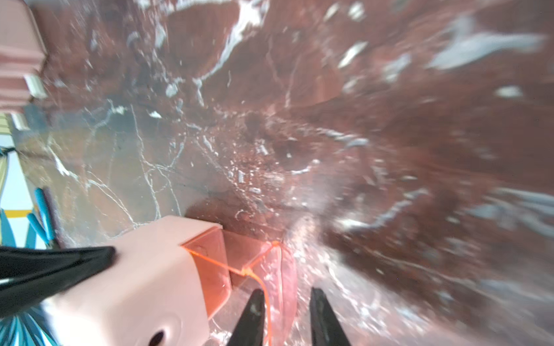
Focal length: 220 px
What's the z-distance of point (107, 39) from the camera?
About 7.1 in from the camera.

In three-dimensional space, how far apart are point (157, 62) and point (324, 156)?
~5.2 in

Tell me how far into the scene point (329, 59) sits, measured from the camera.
That's 3.6 in.

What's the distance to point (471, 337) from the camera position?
I'd say 3.3 in.

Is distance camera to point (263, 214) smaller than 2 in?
nope

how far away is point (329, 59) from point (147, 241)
They're about 5.2 in apart.

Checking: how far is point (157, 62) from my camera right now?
6.1 in or so.

